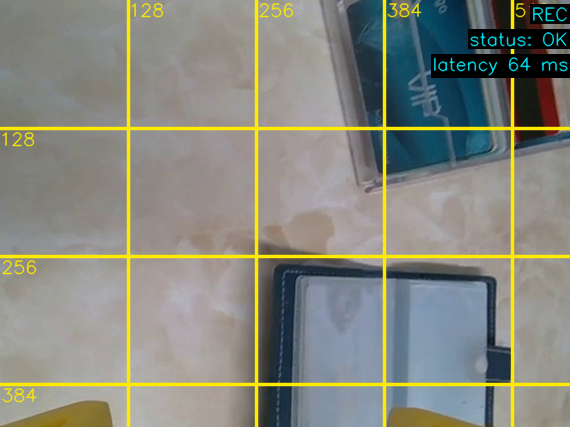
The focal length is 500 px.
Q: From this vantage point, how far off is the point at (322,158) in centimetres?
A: The camera sees the point at (322,158) at a depth of 25.4 centimeters.
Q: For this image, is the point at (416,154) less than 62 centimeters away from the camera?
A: yes
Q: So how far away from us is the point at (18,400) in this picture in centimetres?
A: By my estimate, the point at (18,400) is 17.0 centimeters from the camera.
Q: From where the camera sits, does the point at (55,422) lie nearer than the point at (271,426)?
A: yes
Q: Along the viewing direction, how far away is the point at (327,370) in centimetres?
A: The point at (327,370) sits 22.8 centimeters from the camera.
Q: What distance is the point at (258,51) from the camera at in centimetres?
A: The photo places the point at (258,51) at a depth of 24.1 centimeters.
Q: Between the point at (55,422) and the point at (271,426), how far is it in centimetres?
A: The point at (55,422) lies at a distance from the point at (271,426) of about 14.4 centimeters.
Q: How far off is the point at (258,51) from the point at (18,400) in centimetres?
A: As the crow flies, the point at (18,400) to the point at (258,51) is 18.1 centimeters.
